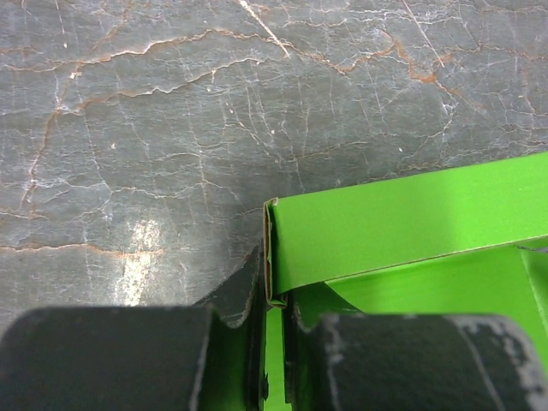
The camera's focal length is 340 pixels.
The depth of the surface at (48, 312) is 3.4 cm.
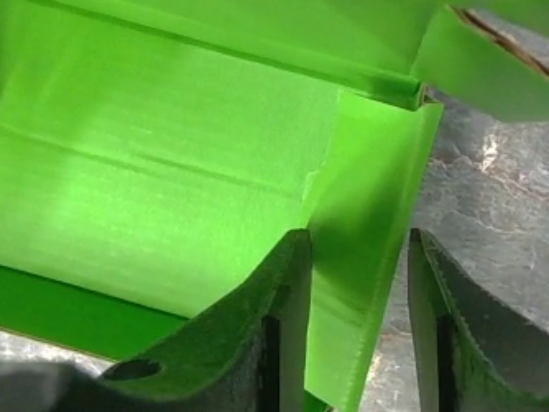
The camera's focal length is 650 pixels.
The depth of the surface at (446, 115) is 15.9 cm.
